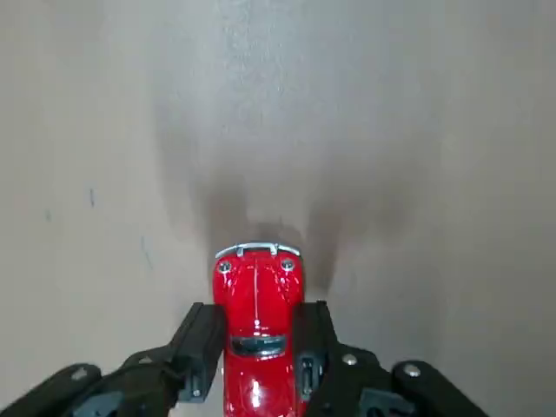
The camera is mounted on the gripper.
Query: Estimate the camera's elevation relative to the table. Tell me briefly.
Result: The camera is at 170 mm.
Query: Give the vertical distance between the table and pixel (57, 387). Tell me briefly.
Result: It's 99 mm up.
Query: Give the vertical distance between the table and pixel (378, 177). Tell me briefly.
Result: It's 0 mm up.
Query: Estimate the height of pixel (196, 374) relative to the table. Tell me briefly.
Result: Its height is 79 mm.
